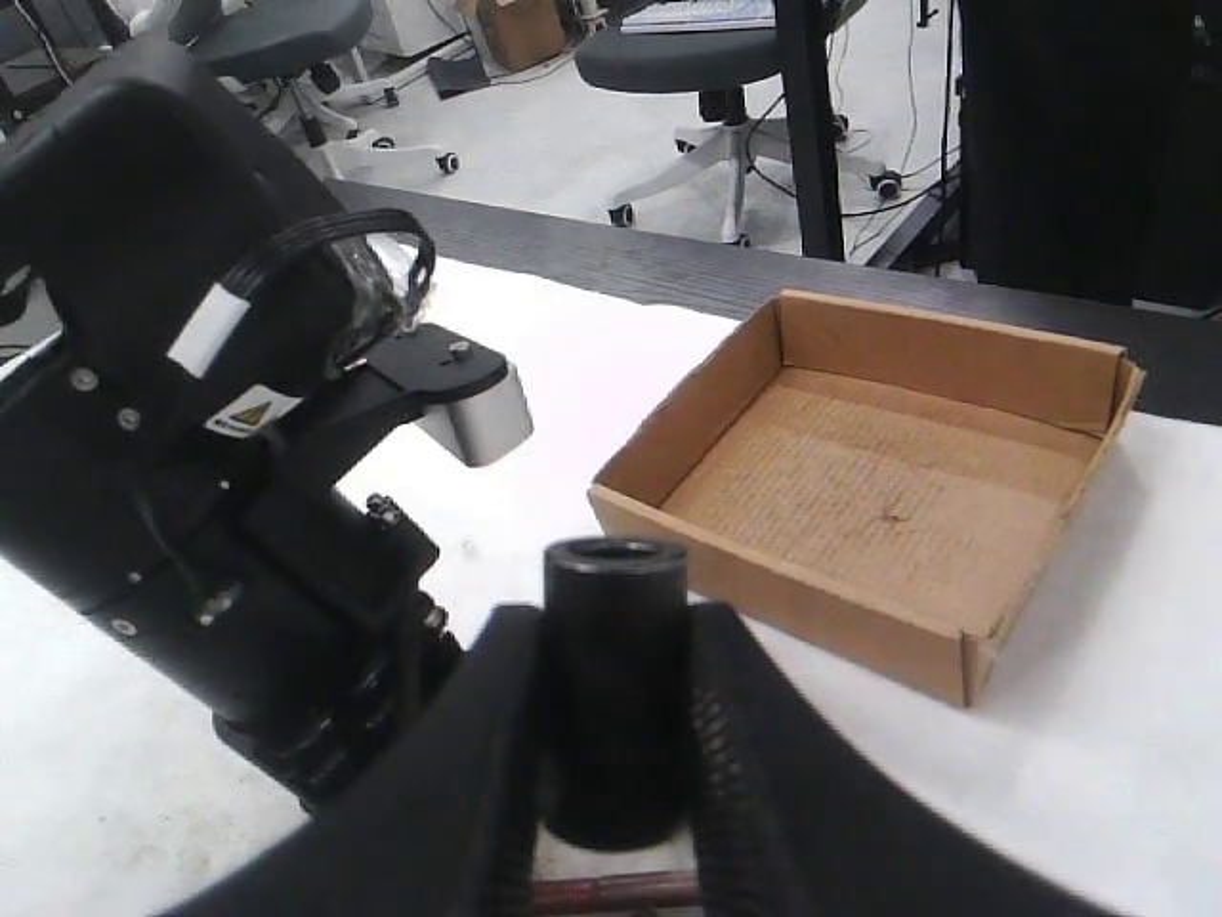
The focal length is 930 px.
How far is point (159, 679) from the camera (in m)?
0.398
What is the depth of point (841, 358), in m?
0.441
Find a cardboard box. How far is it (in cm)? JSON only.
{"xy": [764, 575], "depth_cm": 32.4}
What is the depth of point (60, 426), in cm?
20.2
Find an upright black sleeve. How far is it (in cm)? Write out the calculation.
Pixel: (615, 709)
Edges: (609, 536), (619, 851)
Apparent span = √((619 − 609)² + (851 − 536)²) = 315 px
True span ≈ 3.5 cm
Depth = focal length × true span ÷ apparent span = 930 × 3.5 ÷ 315 = 10.3 cm
